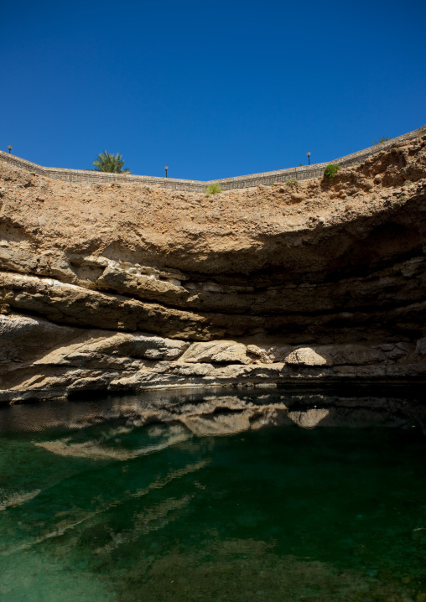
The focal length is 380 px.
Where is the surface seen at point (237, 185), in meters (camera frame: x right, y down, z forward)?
(1.21, -5.62, 18.58)

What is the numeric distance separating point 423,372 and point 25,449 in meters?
15.9

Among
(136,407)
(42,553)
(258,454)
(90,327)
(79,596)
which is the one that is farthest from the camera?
(90,327)

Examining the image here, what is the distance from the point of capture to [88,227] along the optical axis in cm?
1574

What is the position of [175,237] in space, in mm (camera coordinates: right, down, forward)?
(-1642, -2786, 16781)

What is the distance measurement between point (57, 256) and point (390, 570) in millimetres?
14460

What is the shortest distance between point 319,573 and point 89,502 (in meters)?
3.71

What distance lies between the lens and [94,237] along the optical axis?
15.7 meters

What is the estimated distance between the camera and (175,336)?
19000 millimetres

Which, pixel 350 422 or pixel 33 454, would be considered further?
pixel 350 422

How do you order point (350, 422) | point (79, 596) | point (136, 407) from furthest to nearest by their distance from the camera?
point (136, 407), point (350, 422), point (79, 596)

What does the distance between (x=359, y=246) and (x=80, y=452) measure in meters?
13.0

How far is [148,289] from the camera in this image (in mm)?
16906

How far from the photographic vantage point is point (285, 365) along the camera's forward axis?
1928cm

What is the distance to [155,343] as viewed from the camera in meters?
18.1

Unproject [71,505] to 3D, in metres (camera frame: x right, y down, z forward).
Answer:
(-2.26, 3.27, 6.11)

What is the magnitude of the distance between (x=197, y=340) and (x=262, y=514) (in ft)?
46.5

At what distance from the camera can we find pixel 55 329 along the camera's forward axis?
52.1 feet

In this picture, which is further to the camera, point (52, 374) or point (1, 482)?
point (52, 374)

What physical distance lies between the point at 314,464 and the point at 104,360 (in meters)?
11.5

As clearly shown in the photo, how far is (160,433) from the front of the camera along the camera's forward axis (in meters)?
10.5

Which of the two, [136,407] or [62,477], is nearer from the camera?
[62,477]

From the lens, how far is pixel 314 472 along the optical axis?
24.1 ft
